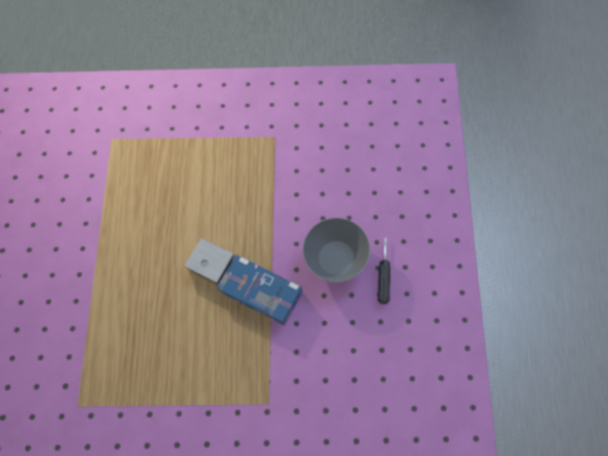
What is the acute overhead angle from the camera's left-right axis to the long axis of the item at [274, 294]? 28 deg
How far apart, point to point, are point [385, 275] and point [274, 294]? 7.2in
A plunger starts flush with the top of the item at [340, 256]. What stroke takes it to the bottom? 2.0in
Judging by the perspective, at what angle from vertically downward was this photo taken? 20 deg
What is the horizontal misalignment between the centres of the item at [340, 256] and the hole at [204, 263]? 8.5in
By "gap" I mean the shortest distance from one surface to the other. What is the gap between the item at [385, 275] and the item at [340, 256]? 1.2in
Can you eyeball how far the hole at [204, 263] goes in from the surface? 0.3in
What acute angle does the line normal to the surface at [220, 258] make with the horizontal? 90 deg
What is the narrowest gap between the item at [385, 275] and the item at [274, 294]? 4.9in
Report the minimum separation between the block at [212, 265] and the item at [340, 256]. 4.6in
